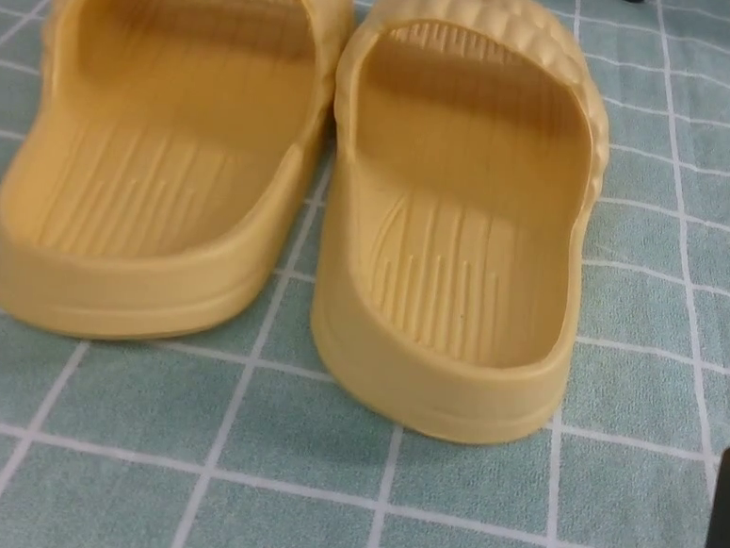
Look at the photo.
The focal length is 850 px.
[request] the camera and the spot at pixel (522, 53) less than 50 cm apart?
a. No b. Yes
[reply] b. Yes
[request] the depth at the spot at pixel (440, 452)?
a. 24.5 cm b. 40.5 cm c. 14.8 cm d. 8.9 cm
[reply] a. 24.5 cm
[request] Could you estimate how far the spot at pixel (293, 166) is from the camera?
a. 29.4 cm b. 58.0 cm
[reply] a. 29.4 cm
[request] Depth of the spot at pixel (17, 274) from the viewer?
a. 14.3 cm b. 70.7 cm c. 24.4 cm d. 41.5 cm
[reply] c. 24.4 cm
